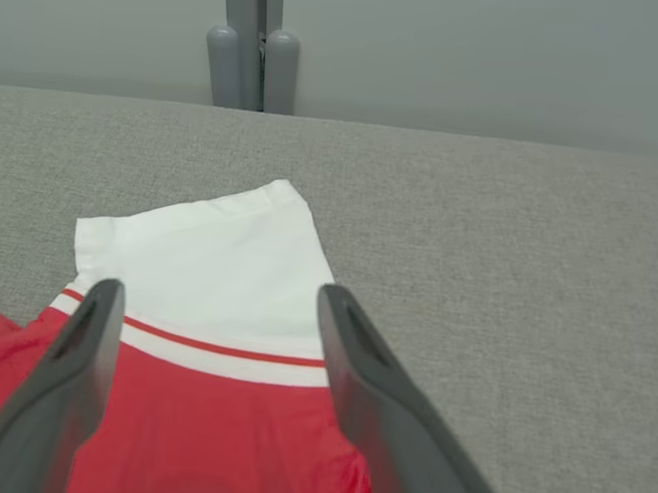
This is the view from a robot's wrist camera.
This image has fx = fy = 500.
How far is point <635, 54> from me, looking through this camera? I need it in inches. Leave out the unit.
21.5

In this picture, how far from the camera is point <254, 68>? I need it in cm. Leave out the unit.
60.5

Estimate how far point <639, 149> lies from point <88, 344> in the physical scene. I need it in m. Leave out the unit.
0.698

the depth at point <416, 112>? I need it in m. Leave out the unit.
0.639

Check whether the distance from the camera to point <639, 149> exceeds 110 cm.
no

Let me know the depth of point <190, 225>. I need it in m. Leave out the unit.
0.268

